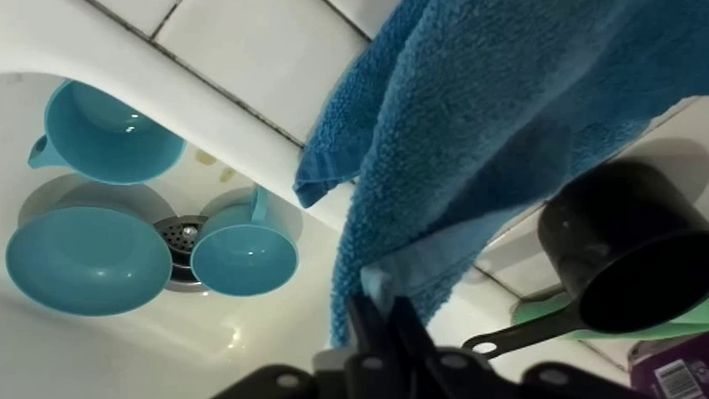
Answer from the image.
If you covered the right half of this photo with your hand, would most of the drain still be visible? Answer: Yes
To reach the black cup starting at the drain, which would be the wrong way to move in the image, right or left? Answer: Left
